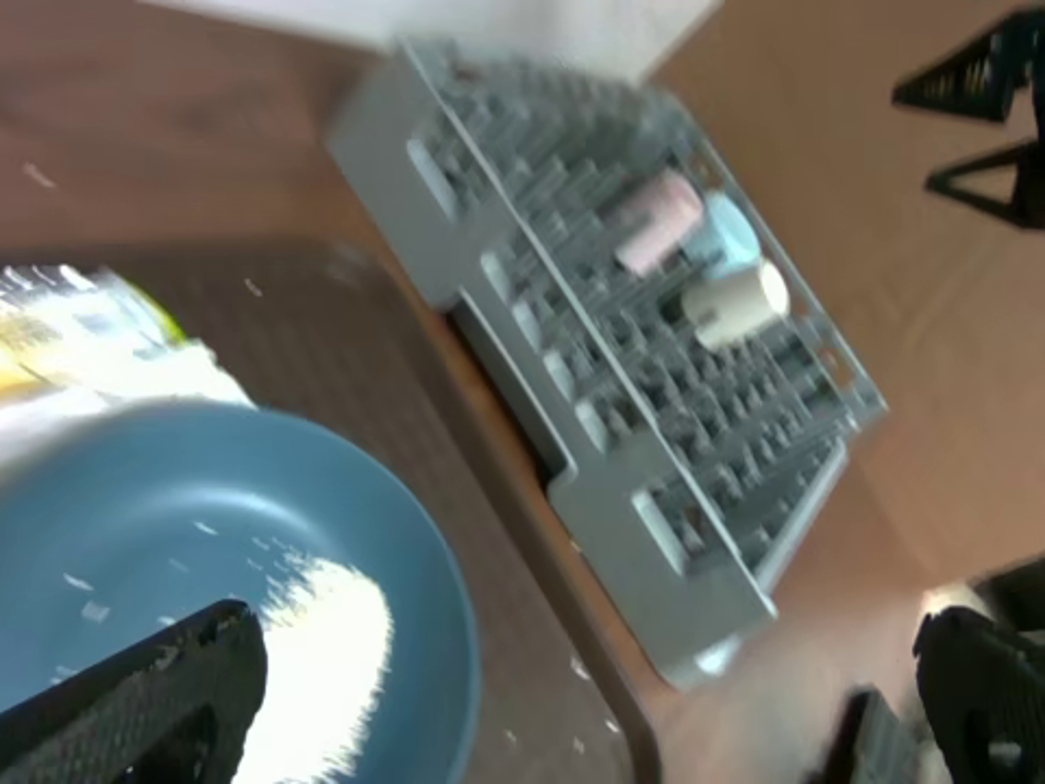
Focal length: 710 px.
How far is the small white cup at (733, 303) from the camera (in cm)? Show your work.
Actual span ~ 9.9 cm
Opposite edges: (694, 323), (783, 278)
Span in the image = sqrt((783 - 694)**2 + (323 - 278)**2) = 100 px
Distance from the camera = focal length * actual span / span in the image = 710 * 9.9 / 100 = 70.3 cm
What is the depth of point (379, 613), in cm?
35.0
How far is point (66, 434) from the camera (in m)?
0.256
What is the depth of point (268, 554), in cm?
32.8
